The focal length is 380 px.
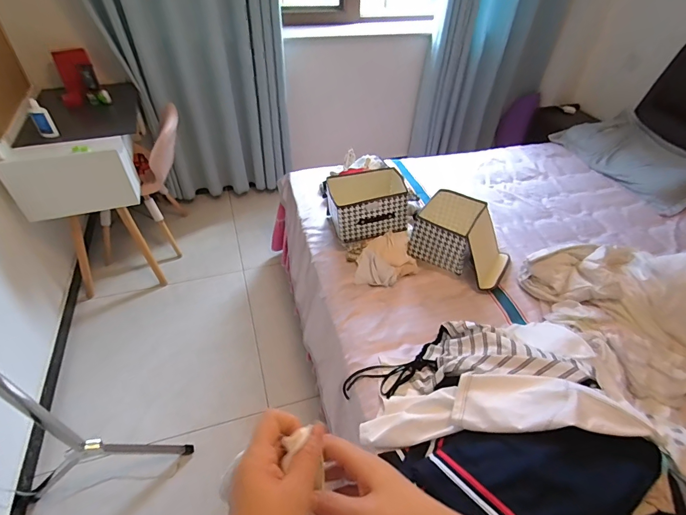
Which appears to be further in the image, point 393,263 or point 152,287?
point 152,287

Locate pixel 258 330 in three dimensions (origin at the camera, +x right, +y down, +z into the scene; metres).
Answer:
(-0.392, 0.339, 1.748)

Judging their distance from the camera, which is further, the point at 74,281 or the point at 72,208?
the point at 74,281

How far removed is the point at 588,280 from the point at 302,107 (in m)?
1.84

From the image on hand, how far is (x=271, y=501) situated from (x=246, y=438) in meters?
1.28

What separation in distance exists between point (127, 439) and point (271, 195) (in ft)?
5.41

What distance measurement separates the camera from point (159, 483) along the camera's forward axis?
1.29m

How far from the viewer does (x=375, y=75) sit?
7.909 feet

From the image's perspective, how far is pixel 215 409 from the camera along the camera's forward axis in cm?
148.0

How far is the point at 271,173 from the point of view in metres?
2.55

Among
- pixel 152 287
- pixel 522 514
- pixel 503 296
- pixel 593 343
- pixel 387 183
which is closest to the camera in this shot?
pixel 522 514

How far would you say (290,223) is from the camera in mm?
1803

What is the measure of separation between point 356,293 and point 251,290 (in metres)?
0.87

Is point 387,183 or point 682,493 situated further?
point 387,183

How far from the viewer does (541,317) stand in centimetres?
120.7

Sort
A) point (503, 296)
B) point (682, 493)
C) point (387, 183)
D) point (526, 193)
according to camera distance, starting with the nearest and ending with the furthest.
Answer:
point (682, 493) → point (503, 296) → point (387, 183) → point (526, 193)

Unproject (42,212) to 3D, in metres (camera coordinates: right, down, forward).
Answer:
(-1.221, -0.182, 1.538)

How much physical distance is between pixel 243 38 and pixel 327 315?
1.67m

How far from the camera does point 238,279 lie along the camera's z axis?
6.615ft

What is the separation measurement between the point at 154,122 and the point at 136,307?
3.389ft

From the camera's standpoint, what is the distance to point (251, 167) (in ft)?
8.17

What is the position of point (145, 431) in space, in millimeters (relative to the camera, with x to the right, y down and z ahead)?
(-731, 642, 1403)

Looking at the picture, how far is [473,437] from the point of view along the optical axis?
31.67 inches
